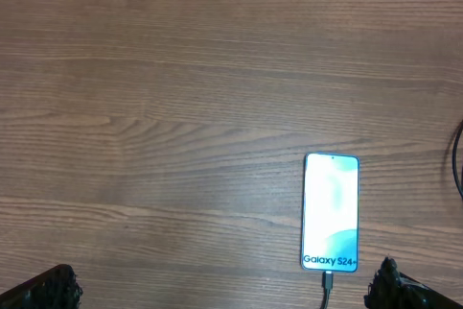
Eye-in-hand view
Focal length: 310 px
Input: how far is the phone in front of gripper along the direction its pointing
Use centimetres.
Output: Roughly 27.8 cm.
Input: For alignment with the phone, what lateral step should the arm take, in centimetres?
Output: Right: 13.5 cm.
